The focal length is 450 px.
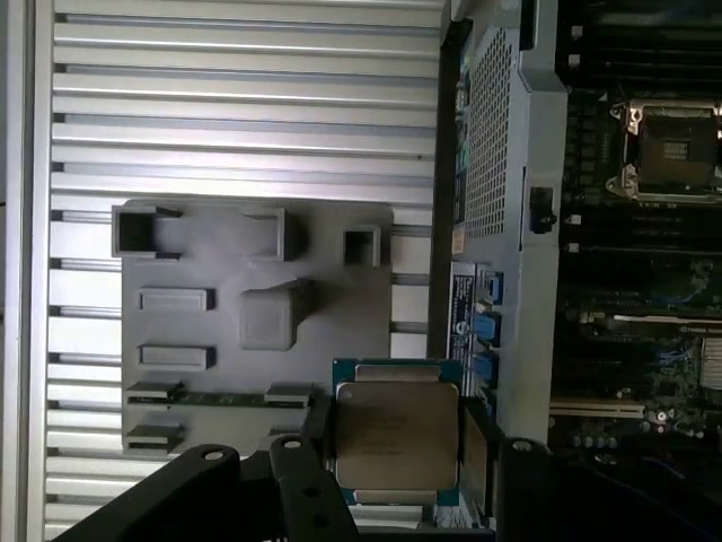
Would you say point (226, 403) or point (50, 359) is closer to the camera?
point (226, 403)

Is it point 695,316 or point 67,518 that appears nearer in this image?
point 695,316

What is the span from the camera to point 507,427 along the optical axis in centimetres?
19.9

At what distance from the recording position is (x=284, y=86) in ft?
1.177

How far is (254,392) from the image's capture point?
364mm

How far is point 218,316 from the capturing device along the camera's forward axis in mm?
361

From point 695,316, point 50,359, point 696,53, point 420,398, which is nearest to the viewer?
point 420,398

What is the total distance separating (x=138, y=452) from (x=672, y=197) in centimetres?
45.5

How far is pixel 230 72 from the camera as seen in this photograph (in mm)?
359

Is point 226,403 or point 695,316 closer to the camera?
point 695,316

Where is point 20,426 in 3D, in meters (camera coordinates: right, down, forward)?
(-0.288, 0.126, 0.373)

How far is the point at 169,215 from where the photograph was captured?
1.133ft

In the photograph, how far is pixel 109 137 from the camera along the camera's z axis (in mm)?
363

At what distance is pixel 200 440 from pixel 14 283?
0.665 feet

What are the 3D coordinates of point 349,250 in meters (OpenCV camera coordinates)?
(-0.010, -0.021, 0.353)

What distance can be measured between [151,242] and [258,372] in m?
0.136

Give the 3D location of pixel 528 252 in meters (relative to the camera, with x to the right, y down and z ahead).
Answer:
(0.071, -0.010, 0.190)

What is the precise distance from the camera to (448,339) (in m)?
0.347

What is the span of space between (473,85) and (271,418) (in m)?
0.291

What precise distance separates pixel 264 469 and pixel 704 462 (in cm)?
38.2

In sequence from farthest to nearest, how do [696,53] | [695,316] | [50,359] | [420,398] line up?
[50,359] > [696,53] > [695,316] > [420,398]

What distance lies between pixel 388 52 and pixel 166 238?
0.765ft

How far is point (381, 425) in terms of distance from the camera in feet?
0.509
